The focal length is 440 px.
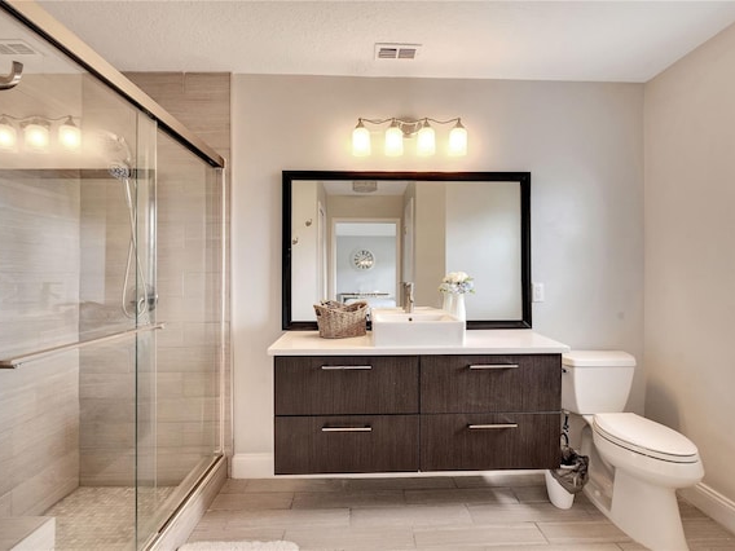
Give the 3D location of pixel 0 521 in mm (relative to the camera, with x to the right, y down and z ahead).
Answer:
(-1141, 768, 1385)

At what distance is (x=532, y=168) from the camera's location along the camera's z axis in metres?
2.48

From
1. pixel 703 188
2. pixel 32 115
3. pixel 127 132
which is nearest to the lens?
pixel 32 115

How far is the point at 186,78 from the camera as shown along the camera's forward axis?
2417 mm

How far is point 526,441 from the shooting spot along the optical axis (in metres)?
1.96

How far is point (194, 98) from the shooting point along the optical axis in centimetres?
243

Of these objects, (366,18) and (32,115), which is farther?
(366,18)

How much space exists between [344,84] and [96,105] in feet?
4.29

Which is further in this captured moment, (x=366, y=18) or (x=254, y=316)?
(x=254, y=316)

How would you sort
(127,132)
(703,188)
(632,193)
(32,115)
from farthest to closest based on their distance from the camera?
(632,193)
(703,188)
(127,132)
(32,115)

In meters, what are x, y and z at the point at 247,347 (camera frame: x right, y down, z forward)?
(-0.66, 0.40, 2.45)

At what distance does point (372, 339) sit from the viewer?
207cm

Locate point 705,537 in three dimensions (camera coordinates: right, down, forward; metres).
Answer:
(1.46, 1.13, 1.86)

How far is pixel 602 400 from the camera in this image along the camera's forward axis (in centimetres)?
219

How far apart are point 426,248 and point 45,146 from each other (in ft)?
5.68

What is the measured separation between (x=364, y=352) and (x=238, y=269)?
0.94 meters

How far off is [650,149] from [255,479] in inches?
113

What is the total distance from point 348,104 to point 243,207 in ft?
2.69

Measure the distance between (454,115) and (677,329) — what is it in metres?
1.64

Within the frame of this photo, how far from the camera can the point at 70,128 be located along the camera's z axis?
155 cm

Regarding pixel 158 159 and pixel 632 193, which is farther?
pixel 632 193

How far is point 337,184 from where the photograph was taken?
2447 mm

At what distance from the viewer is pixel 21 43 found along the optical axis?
1164 mm
